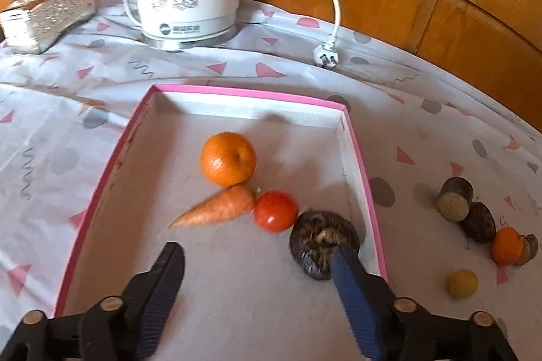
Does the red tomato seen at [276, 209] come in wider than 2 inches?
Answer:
no
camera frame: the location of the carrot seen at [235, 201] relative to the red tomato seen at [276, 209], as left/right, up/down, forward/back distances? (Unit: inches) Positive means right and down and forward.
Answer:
[-1.1, -0.2, 0.2]
